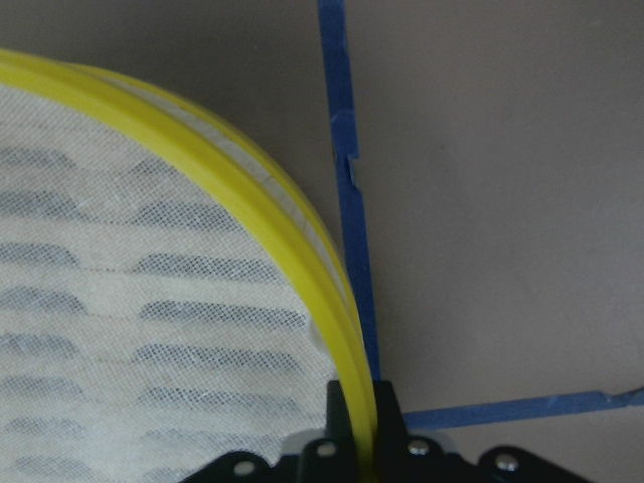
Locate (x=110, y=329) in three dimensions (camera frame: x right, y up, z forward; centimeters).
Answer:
(-7.5, -3.1, 16.5)

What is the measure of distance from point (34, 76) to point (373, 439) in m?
0.122

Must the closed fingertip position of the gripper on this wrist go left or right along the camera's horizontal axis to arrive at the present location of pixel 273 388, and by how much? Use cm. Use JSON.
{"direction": "left", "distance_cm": 3.0}

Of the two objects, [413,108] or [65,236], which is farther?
[413,108]

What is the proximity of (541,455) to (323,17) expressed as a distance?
21.3 cm

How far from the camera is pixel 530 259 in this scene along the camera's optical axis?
0.197m

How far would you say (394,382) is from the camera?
0.207 m

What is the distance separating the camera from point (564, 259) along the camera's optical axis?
0.197 metres

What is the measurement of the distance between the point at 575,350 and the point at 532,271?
0.139ft

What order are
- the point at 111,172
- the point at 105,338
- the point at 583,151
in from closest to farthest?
the point at 111,172, the point at 105,338, the point at 583,151

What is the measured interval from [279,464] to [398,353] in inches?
3.95

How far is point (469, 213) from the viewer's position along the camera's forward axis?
193mm

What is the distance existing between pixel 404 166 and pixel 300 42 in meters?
0.063

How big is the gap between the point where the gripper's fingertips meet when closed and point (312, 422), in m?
0.019

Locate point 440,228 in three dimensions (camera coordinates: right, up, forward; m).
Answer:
(0.048, 0.005, 0.194)

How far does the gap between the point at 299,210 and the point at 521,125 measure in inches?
4.27

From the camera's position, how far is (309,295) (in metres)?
0.116

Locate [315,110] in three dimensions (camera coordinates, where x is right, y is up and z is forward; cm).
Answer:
(-0.3, 5.2, 18.5)

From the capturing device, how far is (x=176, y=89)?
7.19 inches

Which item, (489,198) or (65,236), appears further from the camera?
(489,198)

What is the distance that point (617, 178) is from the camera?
19.1 cm

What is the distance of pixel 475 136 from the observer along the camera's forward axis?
0.187m

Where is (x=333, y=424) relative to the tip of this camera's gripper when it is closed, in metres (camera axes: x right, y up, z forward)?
(-0.009, 0.008, -0.032)

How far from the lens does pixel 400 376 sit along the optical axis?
8.14 inches

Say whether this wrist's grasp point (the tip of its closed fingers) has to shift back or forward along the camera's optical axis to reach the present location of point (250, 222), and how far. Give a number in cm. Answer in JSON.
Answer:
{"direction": "back", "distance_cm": 5.0}

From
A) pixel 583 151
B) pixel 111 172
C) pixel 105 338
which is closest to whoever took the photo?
pixel 111 172

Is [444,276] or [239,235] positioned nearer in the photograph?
[239,235]
